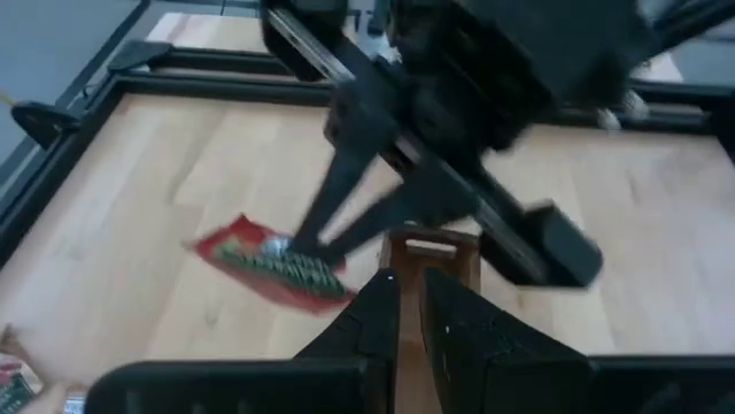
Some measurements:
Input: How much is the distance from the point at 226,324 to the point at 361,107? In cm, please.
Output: ~24 cm
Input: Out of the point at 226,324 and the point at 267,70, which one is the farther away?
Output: The point at 267,70 lies farther out.
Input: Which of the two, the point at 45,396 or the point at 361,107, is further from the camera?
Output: The point at 45,396, by depth.
